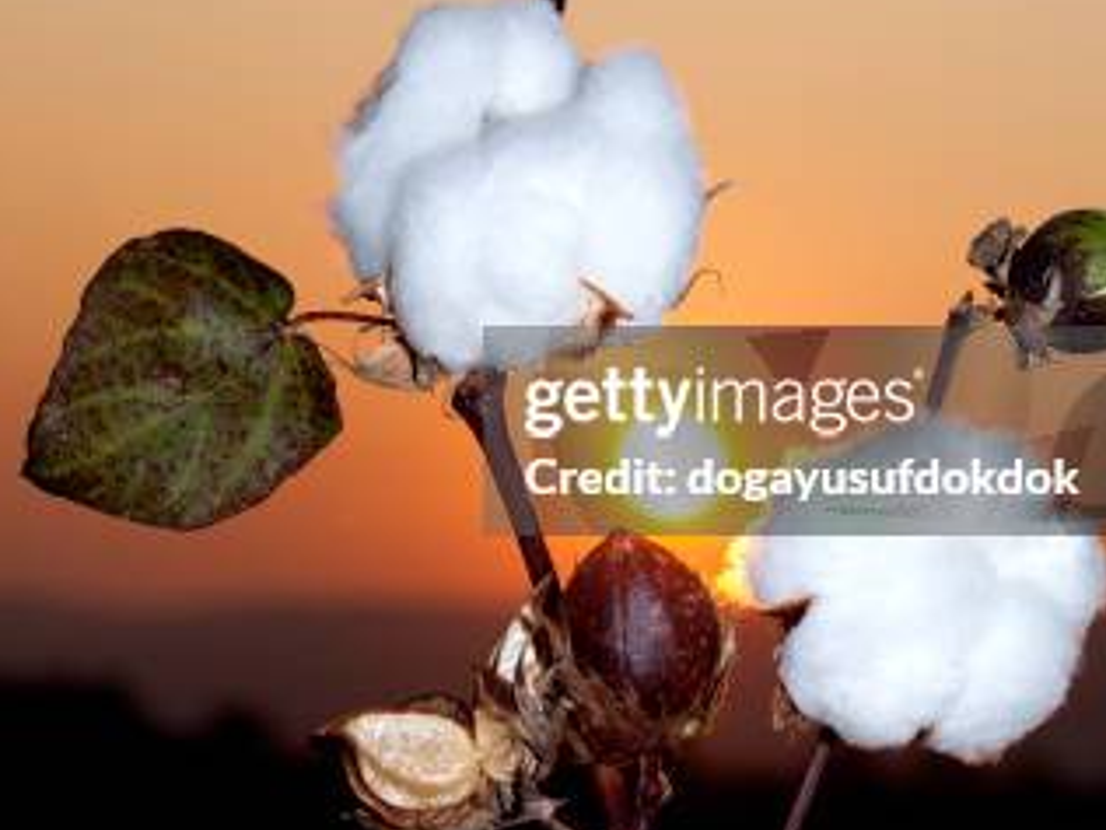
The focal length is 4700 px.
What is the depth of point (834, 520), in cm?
91.0
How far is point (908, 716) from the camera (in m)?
0.91
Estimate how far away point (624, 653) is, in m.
0.87
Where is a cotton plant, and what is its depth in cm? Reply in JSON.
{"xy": [544, 271], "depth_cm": 86.5}
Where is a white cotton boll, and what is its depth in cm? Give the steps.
Pixel: (932, 611)
Endpoints: (757, 604), (1104, 600)
Size in pixels = sqrt((1104 - 757)^2 + (604 - 600)^2) = 347 px
Real size: about 6.7 cm
Distance from the camera = focal length * real size / size in pixels = 4700 * 6.7 / 347 = 90.7 cm
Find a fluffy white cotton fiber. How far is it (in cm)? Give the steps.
Pixel: (516, 183)
Endpoints: (341, 162), (701, 204)
Size in pixels = sqrt((701 - 341)^2 + (204 - 162)^2) = 362 px
Real size: about 6.7 cm
Distance from the camera = focal length * real size / size in pixels = 4700 * 6.7 / 362 = 87.0 cm
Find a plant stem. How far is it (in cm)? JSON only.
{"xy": [799, 800], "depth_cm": 91.0}
